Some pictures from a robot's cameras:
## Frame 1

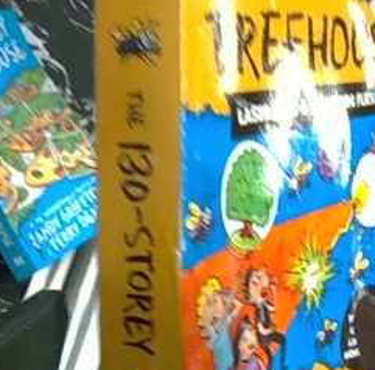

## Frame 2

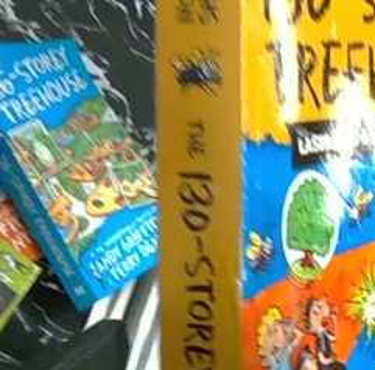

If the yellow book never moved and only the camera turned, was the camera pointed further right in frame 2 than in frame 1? no
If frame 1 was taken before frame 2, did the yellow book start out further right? no
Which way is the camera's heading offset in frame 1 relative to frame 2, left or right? right
